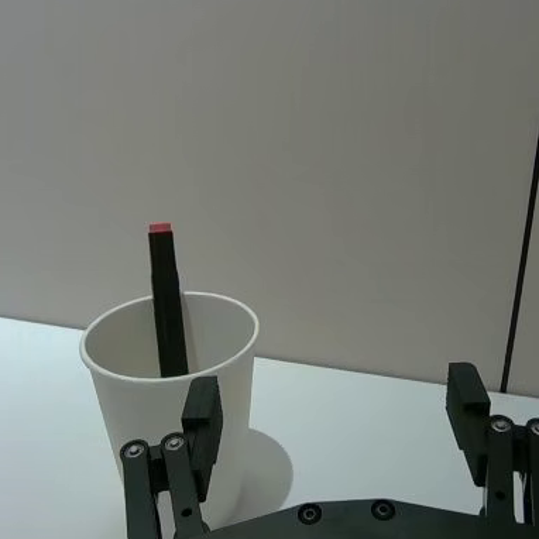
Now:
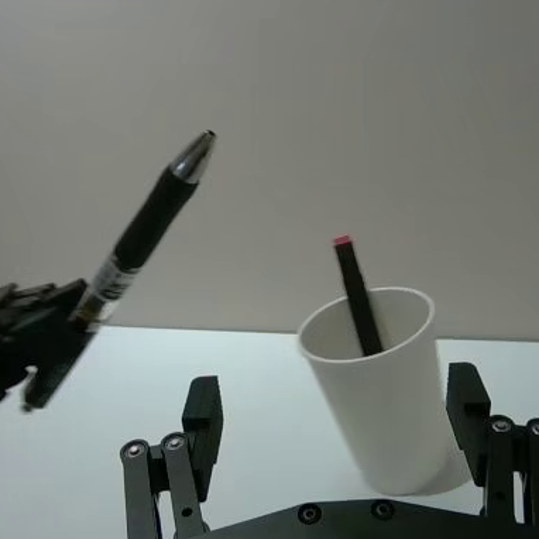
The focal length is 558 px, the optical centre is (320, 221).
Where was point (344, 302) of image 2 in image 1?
[148, 303]
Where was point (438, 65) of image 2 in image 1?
[305, 55]
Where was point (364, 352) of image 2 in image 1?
[163, 368]
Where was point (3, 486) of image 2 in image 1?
out of view
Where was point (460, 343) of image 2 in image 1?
[269, 363]
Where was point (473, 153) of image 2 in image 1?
[322, 160]
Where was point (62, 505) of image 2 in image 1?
out of view
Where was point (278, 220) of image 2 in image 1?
[78, 191]
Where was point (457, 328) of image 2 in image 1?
[265, 346]
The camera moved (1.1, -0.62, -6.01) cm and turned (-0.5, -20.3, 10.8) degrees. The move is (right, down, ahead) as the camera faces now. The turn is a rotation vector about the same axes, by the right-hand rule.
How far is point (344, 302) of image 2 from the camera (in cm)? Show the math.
Match in image 1: (148, 303)
Lens distortion: small
Without the rotation = (148, 303) rotated by (0.5, 20.3, -10.8) degrees = (367, 306)
Disparity in x = 367 − 344 = 23 px
Pixels from centre = 367 − 320 = 47 px
Depth = (focal length × move right − pixels from centre × move ahead) ÷ disparity = (558 × 1.1 − 47 × (-6.01)) ÷ 23 = (613.8 − (-282.47)) ÷ 23 = 896.27 ÷ 23 = 39.0 cm
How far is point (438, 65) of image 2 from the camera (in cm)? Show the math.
Match in image 1: (305, 55)
Lens distortion: small
Without the rotation = (305, 55) rotated by (0.5, 20.3, -10.8) degrees = (474, 29)
Disparity in x = 474 − 438 = 36 px
Pixels from centre = 474 − 320 = 154 px
Depth = (focal length × move right − pixels from centre × move ahead) ÷ disparity = (558 × 1.1 − 154 × (-6.01)) ÷ 36 = (613.8 − (-925.54)) ÷ 36 = 1539.34 ÷ 36 = 42.8 cm
